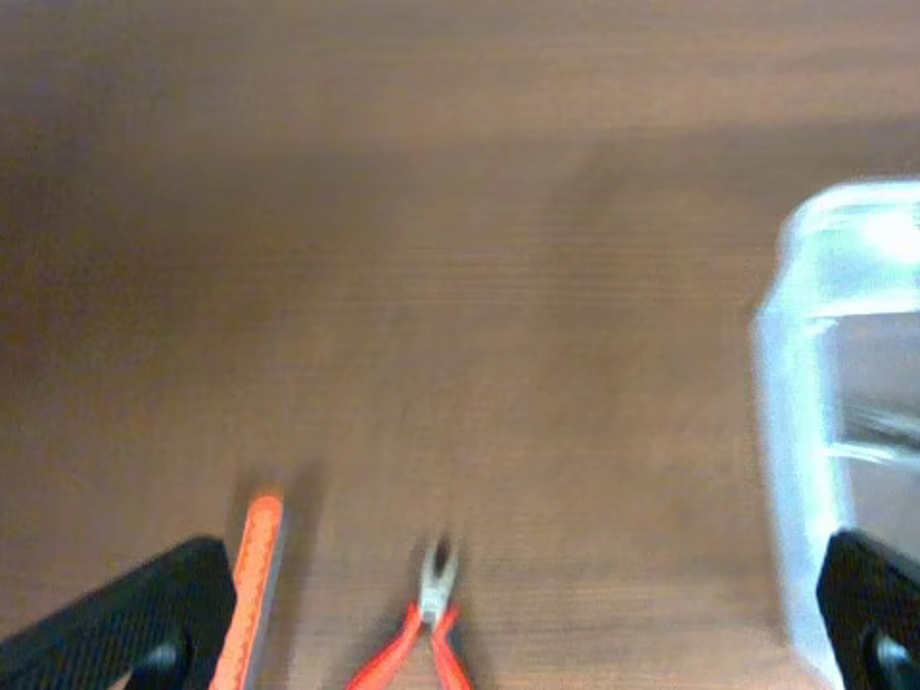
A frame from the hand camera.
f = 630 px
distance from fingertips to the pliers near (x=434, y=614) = 8.4in
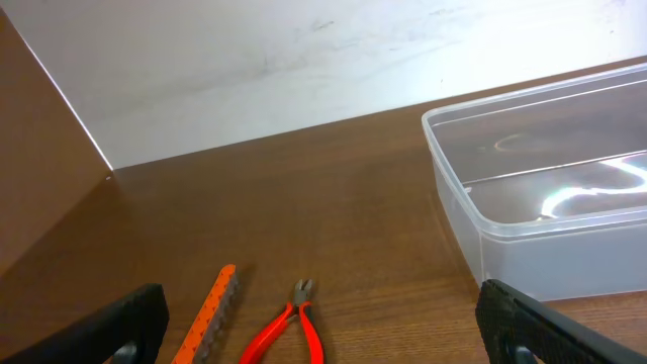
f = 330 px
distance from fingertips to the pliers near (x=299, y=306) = 8.7in
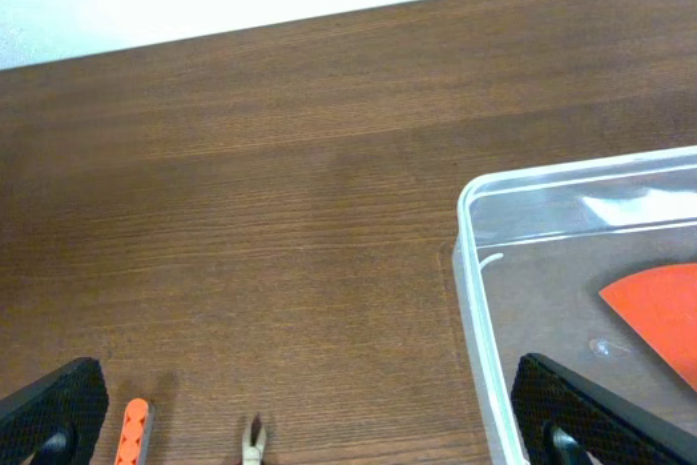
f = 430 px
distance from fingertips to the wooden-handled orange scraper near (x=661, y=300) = 12.1in
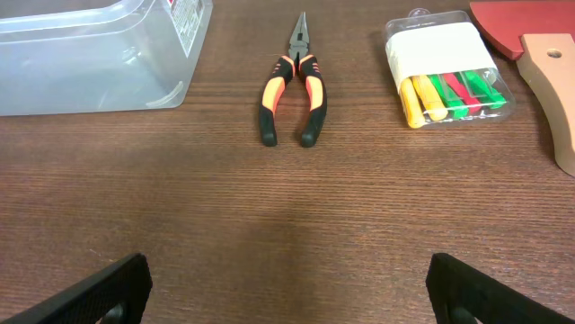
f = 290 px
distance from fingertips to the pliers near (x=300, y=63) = 7.9in
